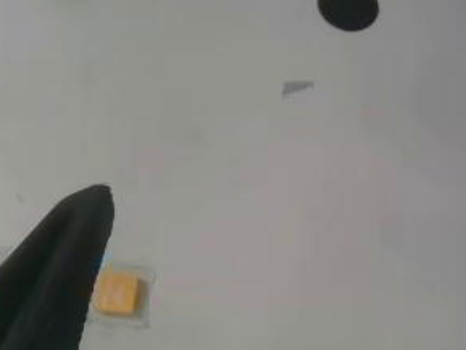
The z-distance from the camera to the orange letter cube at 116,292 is 397 mm.
